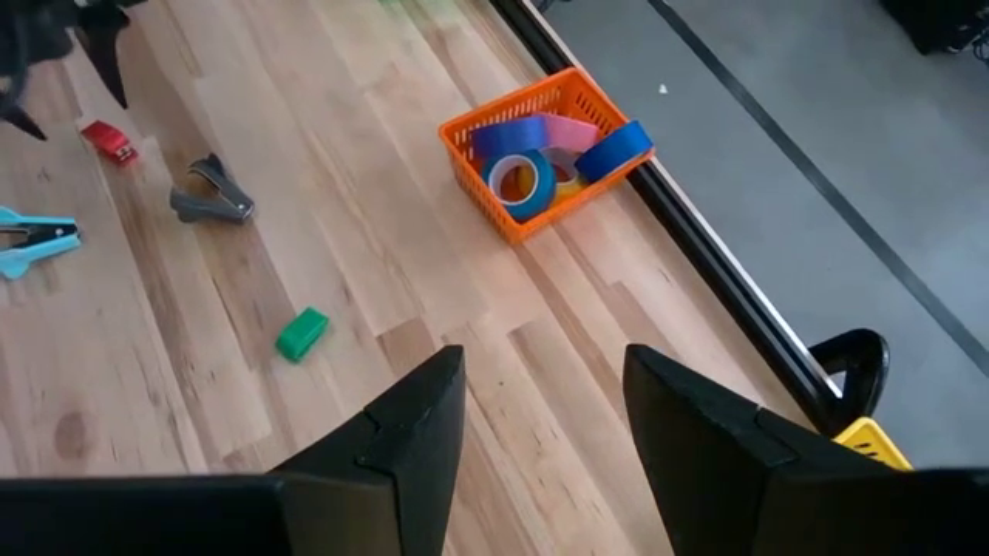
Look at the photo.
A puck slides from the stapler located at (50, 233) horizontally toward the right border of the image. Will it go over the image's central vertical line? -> yes
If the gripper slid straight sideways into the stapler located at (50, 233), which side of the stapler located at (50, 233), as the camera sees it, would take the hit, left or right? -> right
